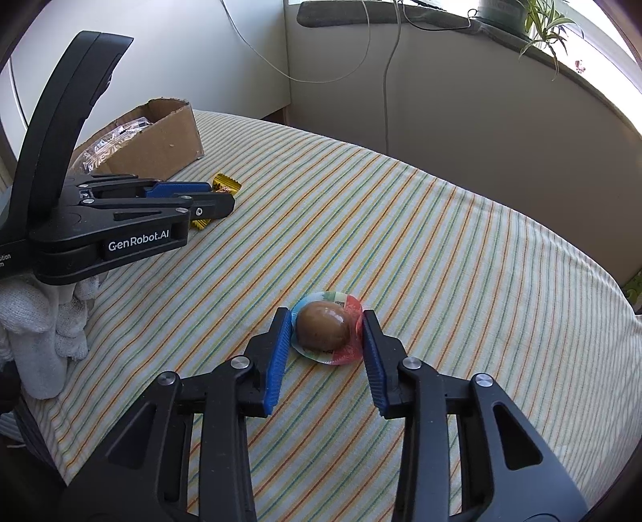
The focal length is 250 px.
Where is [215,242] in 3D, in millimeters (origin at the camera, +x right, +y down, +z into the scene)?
(-75, -8, 161)

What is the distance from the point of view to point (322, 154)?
21.9 centimetres

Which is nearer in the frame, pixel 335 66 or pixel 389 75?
pixel 389 75

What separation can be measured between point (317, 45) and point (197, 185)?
53.5cm

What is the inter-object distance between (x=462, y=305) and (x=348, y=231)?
88 millimetres

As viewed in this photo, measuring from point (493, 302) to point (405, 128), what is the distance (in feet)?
1.612

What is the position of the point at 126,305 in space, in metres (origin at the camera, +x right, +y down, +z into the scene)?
(-0.137, 0.036, 0.130)

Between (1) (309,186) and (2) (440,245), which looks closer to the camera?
(2) (440,245)

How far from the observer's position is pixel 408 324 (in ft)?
0.414

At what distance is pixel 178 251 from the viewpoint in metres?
0.158

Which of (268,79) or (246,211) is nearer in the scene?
(246,211)

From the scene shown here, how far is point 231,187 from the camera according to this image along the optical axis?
0.598 feet

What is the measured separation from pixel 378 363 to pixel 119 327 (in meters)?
0.161

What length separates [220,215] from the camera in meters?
0.169

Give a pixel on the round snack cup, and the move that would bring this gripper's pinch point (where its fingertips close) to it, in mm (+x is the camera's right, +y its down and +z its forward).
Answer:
(327, 327), offset (1, -3, -19)

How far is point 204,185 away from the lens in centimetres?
17.5

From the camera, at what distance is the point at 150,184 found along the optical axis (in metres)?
0.145

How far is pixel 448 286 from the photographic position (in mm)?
137
